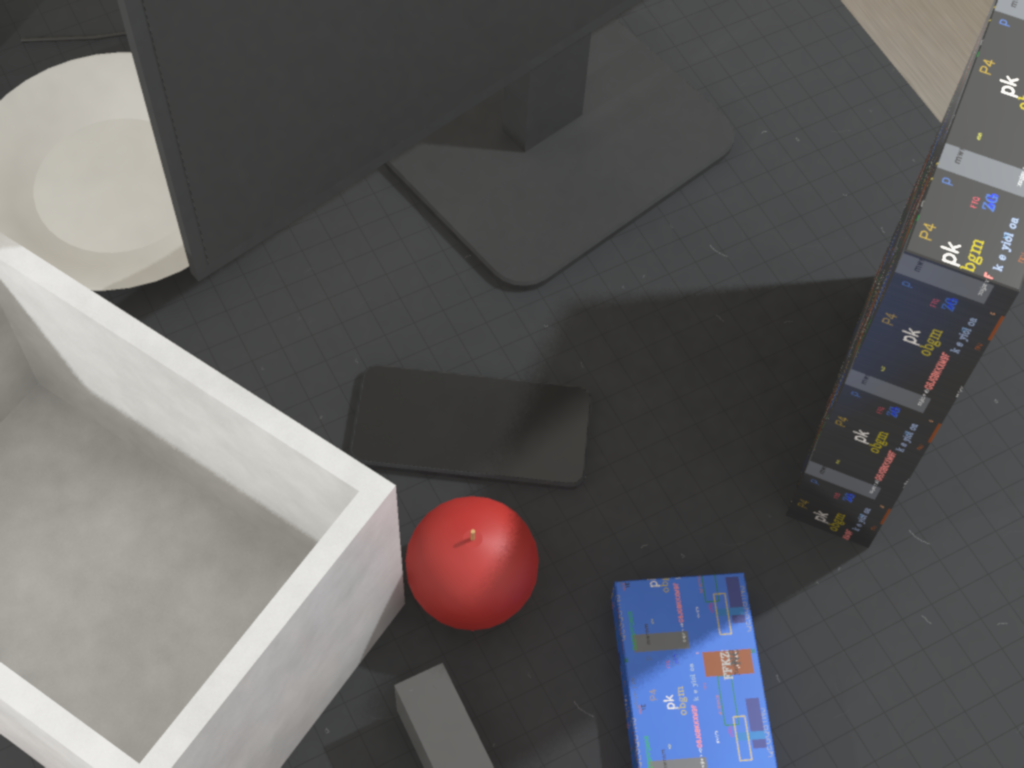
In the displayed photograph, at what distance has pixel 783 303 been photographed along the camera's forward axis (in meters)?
1.076

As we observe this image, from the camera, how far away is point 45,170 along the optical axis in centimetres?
110.5

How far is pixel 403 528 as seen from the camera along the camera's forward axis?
38.77 inches

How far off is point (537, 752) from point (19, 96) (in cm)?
59.2

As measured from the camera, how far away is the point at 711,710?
2.977 feet

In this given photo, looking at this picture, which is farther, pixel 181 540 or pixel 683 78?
pixel 683 78

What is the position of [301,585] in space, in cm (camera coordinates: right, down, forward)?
(-10.6, 10.1, 78.3)

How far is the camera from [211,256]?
0.924m

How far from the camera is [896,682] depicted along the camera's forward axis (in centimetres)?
94.6

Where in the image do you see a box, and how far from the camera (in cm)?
[928, 297], 75.4 cm

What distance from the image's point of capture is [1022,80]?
0.784m

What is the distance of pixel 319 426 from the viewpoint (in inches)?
40.08

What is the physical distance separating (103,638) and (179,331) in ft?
0.719

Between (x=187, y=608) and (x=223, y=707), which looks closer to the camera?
(x=223, y=707)

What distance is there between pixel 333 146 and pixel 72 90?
0.298 meters

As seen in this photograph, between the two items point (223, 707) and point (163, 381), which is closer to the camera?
point (223, 707)

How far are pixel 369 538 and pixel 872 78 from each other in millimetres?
585

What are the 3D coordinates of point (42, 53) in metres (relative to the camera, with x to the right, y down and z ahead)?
(-0.350, -0.246, 1.162)
